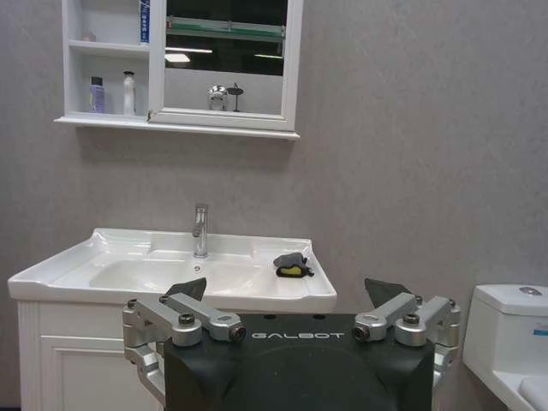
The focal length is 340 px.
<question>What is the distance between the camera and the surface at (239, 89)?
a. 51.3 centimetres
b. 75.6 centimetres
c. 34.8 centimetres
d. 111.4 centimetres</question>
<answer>d</answer>
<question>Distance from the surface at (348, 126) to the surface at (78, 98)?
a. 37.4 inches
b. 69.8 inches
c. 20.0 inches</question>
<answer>a</answer>
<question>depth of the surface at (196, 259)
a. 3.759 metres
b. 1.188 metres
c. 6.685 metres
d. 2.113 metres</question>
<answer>b</answer>
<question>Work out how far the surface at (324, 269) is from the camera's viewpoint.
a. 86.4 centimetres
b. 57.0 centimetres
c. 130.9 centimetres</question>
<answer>c</answer>
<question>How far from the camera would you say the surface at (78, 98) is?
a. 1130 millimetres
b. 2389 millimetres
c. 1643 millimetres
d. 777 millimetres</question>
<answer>a</answer>
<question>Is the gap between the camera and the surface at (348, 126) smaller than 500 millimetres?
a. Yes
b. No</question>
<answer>b</answer>
